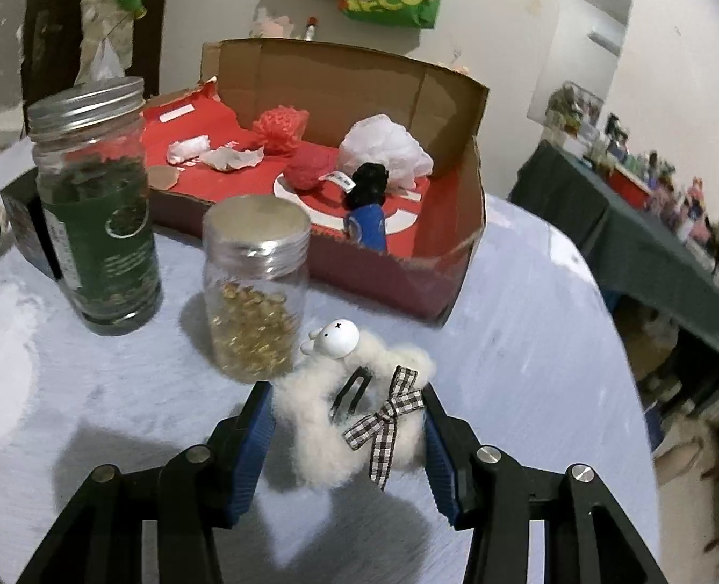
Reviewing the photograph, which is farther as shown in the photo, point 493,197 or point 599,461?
point 493,197

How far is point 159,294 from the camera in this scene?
16.5 centimetres

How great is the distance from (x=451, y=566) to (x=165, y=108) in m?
0.479

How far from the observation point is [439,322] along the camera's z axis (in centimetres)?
20.0

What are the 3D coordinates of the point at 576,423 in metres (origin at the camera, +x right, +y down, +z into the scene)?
(0.139, 0.080, 0.165)

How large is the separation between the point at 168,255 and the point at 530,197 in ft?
3.949

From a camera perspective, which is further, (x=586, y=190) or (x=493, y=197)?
(x=586, y=190)

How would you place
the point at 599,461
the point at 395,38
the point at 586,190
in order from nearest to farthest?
1. the point at 599,461
2. the point at 586,190
3. the point at 395,38

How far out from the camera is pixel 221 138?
36.9 centimetres

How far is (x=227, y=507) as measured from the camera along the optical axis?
57 millimetres

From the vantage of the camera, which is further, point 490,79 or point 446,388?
point 490,79

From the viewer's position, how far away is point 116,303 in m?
0.134

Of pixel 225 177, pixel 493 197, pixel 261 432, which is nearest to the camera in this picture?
pixel 261 432

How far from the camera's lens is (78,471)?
0.086m

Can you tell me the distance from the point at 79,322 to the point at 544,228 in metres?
0.484

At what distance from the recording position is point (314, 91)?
0.360 meters

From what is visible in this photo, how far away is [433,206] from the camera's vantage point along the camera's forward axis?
318 mm

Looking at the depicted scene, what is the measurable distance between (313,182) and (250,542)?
0.852ft

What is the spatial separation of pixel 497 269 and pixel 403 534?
0.740ft

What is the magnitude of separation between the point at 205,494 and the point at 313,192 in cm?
27.0

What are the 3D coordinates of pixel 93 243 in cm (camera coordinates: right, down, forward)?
(-11.5, -2.3, 10.9)

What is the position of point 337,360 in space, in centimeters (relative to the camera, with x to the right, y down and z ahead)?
(-0.8, 2.3, 11.2)

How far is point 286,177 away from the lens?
0.277 meters
